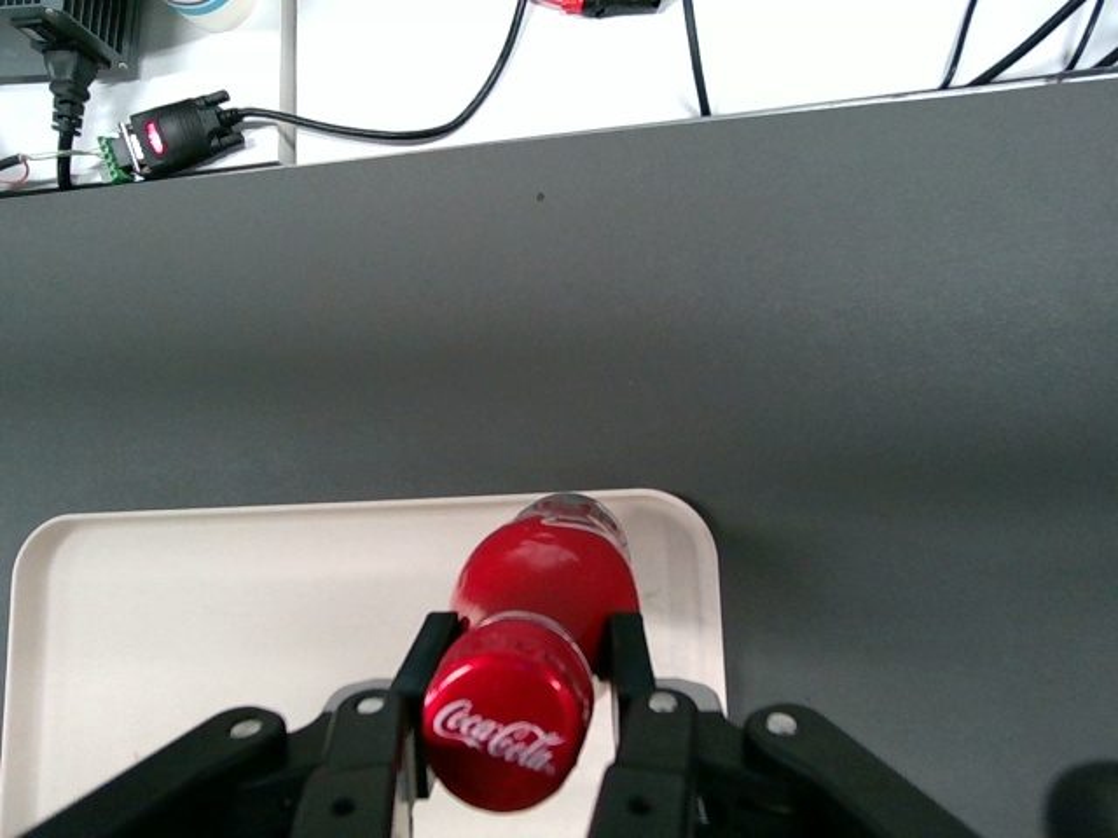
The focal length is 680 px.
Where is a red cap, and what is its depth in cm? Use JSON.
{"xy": [507, 734], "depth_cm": 10.7}
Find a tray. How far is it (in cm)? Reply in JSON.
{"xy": [210, 596], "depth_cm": 35.9}
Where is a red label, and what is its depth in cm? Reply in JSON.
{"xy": [545, 570], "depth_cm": 15.6}
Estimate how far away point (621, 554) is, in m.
0.177
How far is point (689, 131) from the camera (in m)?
0.348
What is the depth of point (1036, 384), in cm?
30.9
